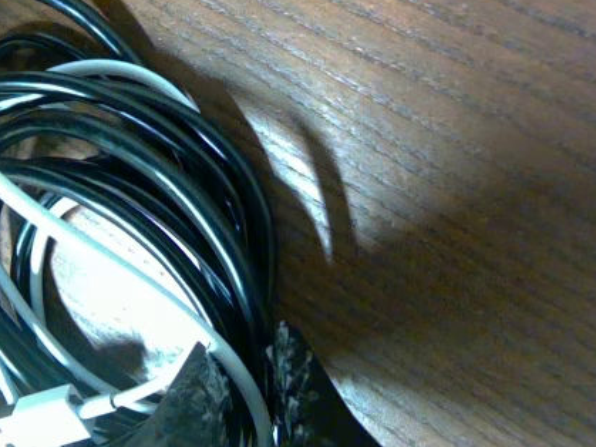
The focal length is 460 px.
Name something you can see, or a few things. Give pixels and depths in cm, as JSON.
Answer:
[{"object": "white plug", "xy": [4, 420], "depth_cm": 9.9}]

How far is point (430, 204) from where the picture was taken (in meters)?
0.086

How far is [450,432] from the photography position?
0.096 metres

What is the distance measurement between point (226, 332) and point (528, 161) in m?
0.059

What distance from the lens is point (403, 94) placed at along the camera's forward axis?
8.3 centimetres

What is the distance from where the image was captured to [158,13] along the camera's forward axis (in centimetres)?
9.0

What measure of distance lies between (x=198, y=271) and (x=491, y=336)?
55 mm

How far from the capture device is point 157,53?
0.092 m

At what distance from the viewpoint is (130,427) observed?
102 millimetres

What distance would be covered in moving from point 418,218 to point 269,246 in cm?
2.8

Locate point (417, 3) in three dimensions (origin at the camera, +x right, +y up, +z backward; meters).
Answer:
(0.020, 0.037, -0.078)

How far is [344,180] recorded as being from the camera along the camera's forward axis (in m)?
0.089

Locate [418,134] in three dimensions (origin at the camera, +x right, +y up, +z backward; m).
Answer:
(0.021, 0.016, -0.083)

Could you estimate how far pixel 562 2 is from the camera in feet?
0.242

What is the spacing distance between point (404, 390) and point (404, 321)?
1.5cm
